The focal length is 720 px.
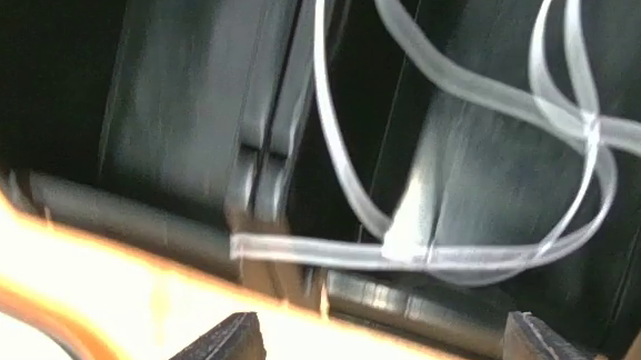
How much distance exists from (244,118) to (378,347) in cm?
11.6

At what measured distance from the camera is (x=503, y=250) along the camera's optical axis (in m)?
0.258

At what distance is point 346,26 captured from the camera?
0.208 m

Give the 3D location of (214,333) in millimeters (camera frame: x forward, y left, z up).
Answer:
(128, 18, -28)

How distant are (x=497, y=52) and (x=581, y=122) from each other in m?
0.039

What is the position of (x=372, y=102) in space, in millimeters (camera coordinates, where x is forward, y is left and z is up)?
(251, -19, 26)

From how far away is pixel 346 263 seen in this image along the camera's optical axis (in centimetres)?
23.2

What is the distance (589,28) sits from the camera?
248 mm

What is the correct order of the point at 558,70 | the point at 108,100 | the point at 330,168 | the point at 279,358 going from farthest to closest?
the point at 108,100
the point at 279,358
the point at 558,70
the point at 330,168

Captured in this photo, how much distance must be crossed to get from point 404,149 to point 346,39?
72 millimetres

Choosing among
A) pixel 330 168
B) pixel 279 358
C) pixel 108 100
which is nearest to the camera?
pixel 330 168

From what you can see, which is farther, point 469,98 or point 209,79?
point 209,79

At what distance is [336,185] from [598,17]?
0.363ft

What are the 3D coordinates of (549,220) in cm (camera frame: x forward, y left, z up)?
(25.2, -8.3, -1.5)

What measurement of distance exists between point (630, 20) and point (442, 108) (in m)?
0.071

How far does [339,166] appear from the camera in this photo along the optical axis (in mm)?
208

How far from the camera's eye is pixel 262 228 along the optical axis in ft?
0.697

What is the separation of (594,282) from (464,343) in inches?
2.29

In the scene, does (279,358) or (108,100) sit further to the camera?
(108,100)

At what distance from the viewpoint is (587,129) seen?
24.8cm

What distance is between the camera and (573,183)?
250mm

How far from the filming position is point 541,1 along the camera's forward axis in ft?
0.832
